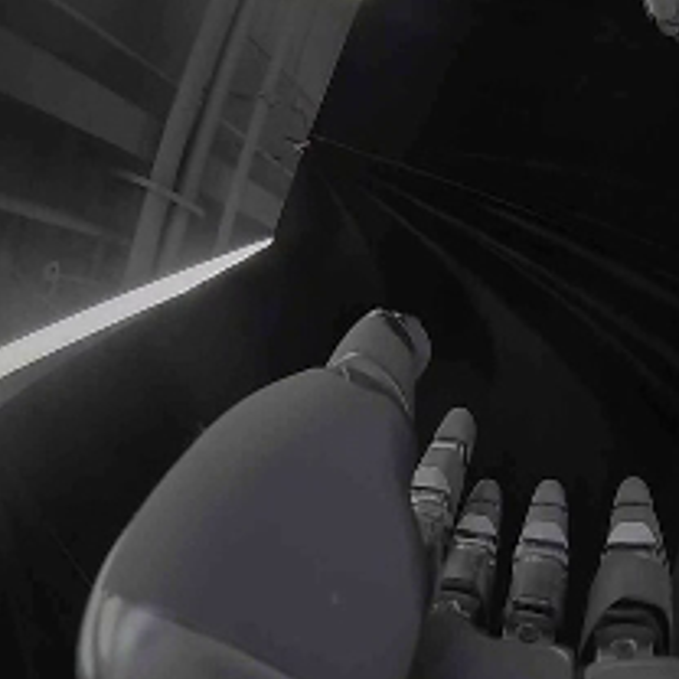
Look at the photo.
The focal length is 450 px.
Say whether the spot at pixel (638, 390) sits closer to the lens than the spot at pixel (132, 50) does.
Yes.
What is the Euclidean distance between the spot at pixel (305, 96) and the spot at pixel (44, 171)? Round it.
6 feet.
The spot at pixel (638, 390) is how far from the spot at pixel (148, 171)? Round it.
8 feet.
